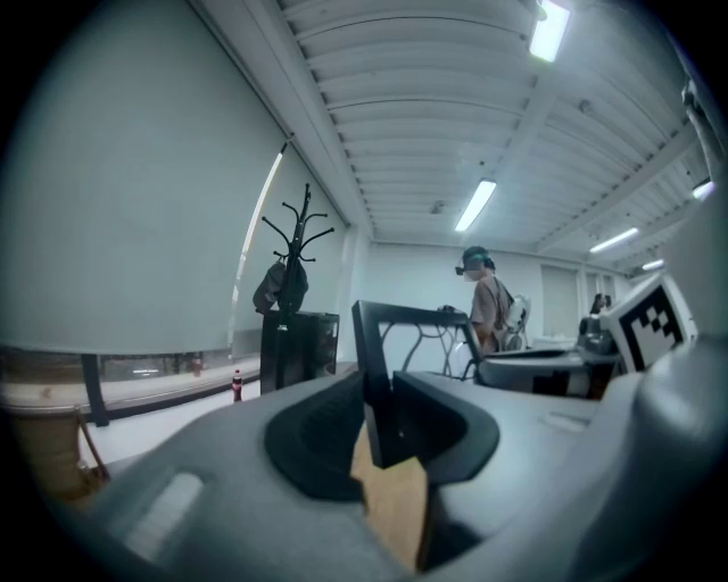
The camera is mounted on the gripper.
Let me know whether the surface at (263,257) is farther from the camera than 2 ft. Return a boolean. True
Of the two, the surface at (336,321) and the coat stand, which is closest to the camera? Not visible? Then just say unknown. That's the coat stand.
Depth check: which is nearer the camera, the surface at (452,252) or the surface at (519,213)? It looks like the surface at (519,213) is nearer.
